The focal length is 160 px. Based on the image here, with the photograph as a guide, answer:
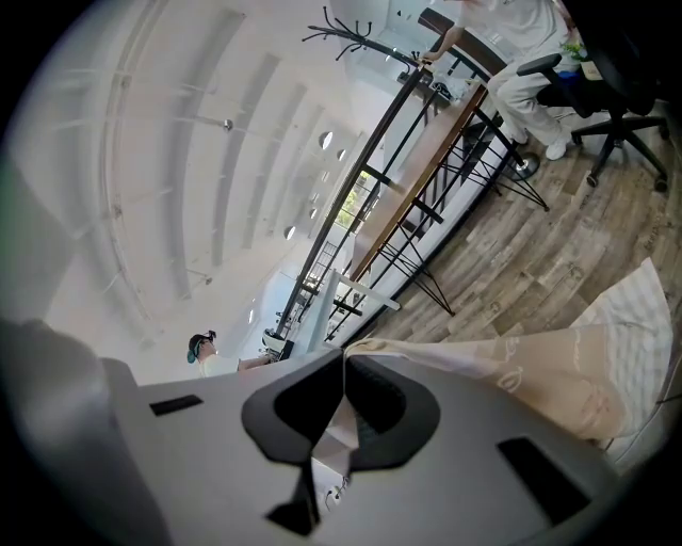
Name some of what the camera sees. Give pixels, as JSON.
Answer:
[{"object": "pale patterned cloth", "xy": [521, 367]}]

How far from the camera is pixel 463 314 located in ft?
2.762

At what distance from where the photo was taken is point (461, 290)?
92.4 cm

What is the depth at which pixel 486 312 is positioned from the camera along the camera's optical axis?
0.701 m

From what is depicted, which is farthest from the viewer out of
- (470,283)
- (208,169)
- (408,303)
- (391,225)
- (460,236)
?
(208,169)

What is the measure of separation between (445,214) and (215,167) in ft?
13.150

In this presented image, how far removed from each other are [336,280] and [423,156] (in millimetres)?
1036

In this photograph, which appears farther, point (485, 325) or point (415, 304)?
point (415, 304)

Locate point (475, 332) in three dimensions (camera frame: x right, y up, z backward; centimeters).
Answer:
(73.3, -33.5, -71.0)

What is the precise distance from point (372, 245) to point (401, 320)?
0.969 meters

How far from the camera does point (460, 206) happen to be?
44.18 inches

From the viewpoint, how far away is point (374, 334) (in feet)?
5.501

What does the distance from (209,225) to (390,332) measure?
425.9 cm

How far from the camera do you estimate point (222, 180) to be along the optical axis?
9.067 ft

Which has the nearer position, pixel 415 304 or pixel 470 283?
pixel 470 283

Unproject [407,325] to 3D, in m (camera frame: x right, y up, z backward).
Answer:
(0.554, -0.466, -1.292)

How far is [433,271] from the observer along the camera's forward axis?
1276 millimetres

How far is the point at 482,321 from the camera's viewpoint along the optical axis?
0.705 m
